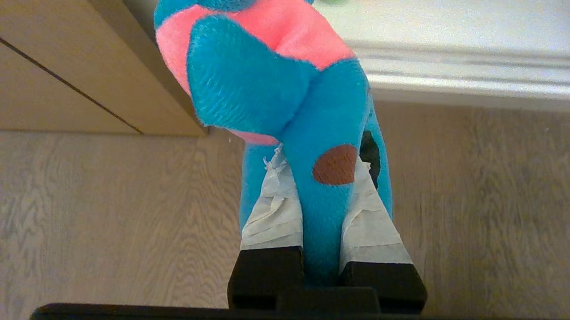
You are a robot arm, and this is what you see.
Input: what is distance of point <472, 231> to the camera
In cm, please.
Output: The depth is 64cm.
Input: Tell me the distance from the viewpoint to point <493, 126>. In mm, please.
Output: 704mm, roughly.
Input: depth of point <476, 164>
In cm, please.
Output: Its depth is about 68cm.
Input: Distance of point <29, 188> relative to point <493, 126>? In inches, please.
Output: Best guess: 45in.
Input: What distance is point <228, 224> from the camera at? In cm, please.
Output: The camera is 67cm from point <228, 224>.
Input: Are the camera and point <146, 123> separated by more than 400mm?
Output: Yep
